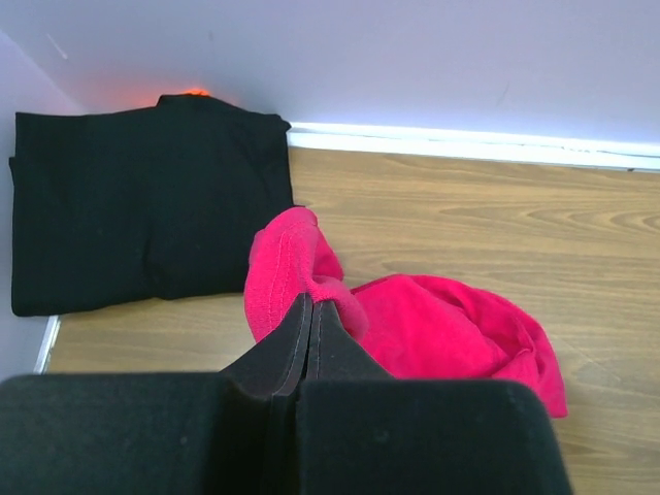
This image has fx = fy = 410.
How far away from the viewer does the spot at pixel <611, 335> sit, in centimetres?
41.2
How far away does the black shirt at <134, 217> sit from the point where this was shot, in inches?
16.1
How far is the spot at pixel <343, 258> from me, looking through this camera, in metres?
0.451
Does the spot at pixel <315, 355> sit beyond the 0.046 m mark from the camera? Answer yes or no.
yes
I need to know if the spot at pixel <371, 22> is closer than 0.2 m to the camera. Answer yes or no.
no
